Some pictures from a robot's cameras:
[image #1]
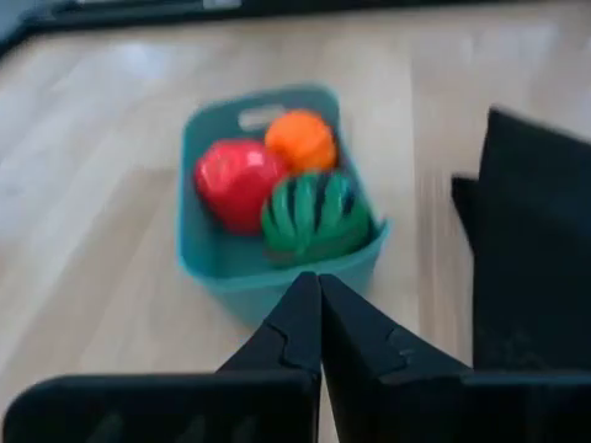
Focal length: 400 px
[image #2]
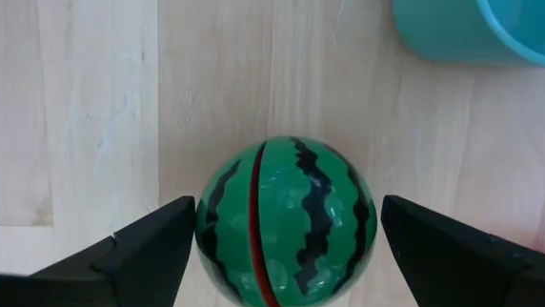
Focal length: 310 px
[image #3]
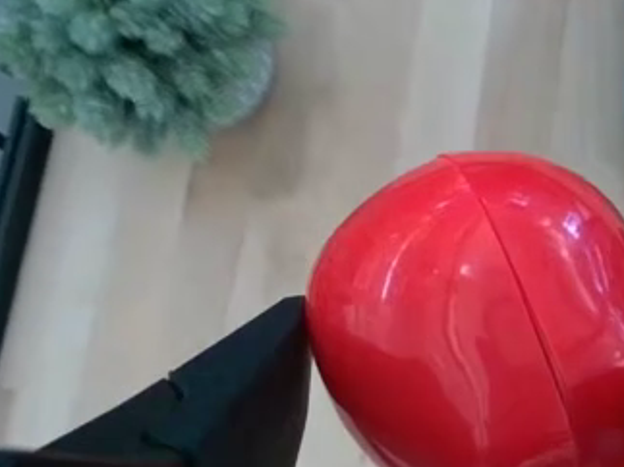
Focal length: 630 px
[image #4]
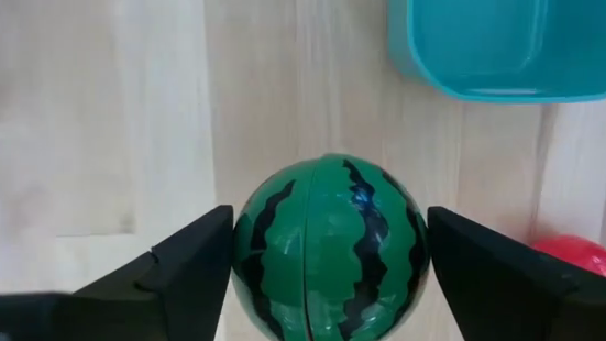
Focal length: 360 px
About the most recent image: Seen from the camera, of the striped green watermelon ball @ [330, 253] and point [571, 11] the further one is point [571, 11].
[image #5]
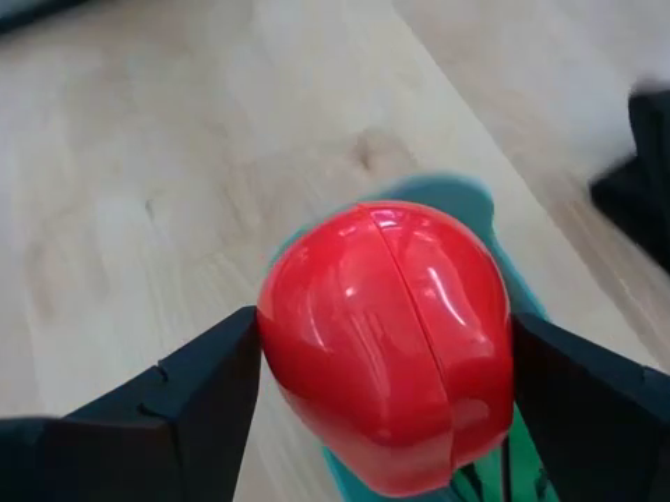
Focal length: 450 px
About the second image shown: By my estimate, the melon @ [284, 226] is 8.8 cm from the camera.
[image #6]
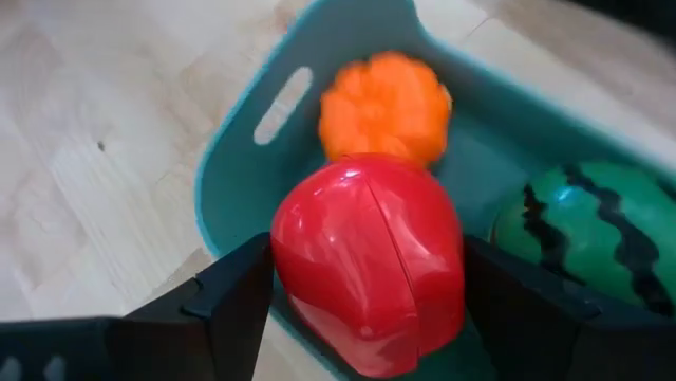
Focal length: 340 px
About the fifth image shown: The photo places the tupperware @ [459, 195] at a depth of 25.1 cm.
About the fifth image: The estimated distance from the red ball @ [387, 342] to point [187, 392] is 3.6 cm.
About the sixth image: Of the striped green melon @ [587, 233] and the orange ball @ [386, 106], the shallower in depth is the striped green melon.
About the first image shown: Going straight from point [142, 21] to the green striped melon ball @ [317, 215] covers 50.4 cm.
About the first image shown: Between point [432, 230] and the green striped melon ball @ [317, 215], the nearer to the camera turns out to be the green striped melon ball @ [317, 215].
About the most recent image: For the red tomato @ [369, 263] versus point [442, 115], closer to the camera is the red tomato @ [369, 263].
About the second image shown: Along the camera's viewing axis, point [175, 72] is 13.1 cm out.
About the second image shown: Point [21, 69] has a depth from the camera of 12.4 cm.
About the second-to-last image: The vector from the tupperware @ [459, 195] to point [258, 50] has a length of 17.8 cm.
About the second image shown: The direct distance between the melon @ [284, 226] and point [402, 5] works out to 10.0 cm.
